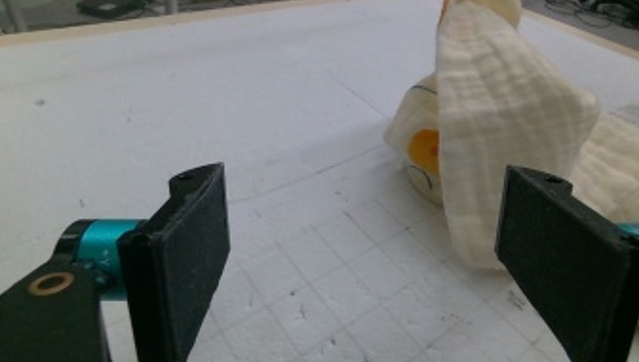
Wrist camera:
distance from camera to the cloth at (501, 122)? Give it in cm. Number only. 16.1
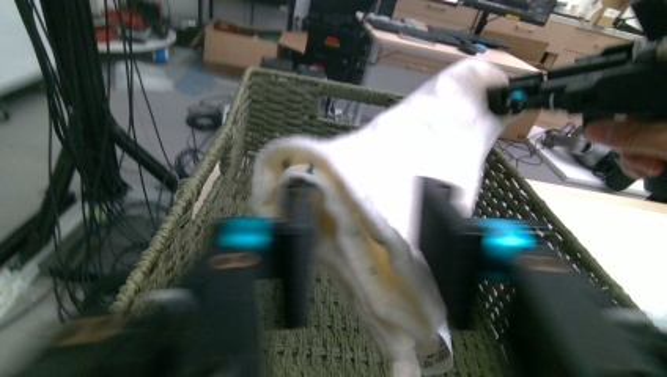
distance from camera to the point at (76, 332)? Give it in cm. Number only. 5.2
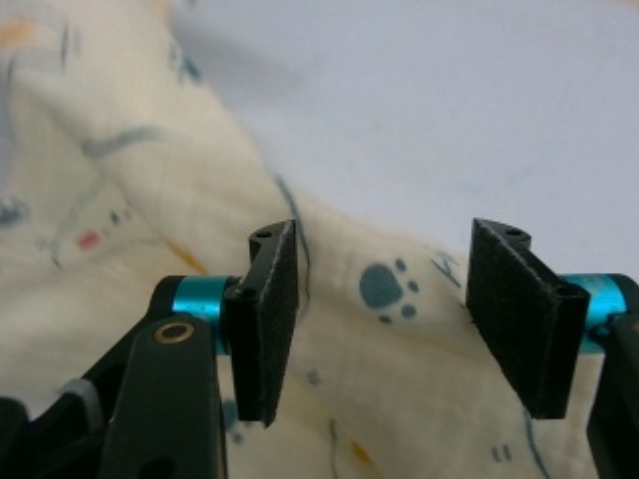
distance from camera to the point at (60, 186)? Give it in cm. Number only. 19.4
